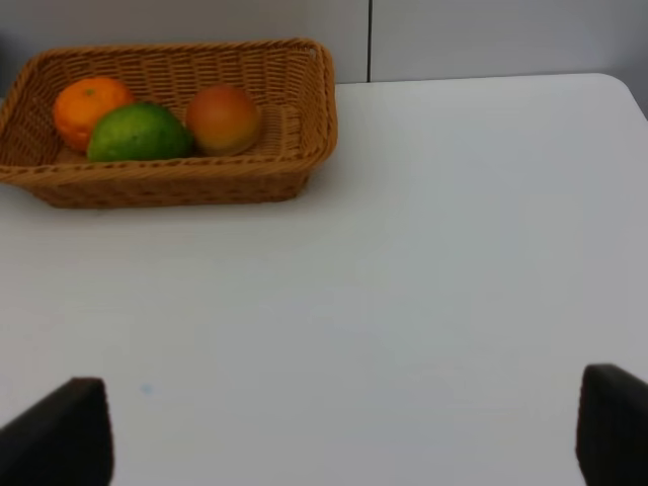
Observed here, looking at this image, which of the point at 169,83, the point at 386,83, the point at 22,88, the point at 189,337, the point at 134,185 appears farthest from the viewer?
the point at 386,83

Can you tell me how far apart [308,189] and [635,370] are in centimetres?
28.5

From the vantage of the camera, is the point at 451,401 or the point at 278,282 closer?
the point at 451,401

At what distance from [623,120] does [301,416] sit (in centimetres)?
42.2

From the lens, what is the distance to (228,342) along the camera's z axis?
1.408 feet

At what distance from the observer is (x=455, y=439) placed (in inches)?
14.79

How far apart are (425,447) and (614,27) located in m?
0.460

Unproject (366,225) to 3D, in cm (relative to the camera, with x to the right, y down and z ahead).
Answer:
(3.6, -1.8, 50.3)

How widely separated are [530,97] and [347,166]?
0.208 m

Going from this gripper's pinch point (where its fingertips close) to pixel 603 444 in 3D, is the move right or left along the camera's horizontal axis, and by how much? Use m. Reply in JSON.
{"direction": "right", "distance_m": 0.045}

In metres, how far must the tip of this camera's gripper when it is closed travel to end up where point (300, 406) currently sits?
0.284

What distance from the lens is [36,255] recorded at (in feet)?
1.615

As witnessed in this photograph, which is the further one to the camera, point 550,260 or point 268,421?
point 550,260

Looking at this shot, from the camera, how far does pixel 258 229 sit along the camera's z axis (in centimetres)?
50.4

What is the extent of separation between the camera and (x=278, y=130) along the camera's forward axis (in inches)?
22.75

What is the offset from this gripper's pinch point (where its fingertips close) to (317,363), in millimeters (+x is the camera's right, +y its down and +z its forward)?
(-8, 49, 296)

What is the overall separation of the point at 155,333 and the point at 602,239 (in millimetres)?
348

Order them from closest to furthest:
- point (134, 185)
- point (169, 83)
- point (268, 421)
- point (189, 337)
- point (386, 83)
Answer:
point (268, 421) → point (189, 337) → point (134, 185) → point (169, 83) → point (386, 83)

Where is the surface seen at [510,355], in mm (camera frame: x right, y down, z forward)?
(127, 74, 414)

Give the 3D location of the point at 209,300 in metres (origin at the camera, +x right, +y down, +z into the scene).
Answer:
(-0.084, 0.040, 0.456)

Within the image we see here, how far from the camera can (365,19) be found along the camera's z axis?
58.8 cm

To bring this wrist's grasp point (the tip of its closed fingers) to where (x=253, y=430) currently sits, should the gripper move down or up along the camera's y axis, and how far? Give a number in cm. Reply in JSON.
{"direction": "down", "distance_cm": 8.5}

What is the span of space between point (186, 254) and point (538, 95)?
1.257 feet

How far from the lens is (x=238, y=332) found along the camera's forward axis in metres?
0.435

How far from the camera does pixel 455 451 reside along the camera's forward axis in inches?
14.60

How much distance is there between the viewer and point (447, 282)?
0.458m

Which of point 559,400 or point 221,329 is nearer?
point 559,400
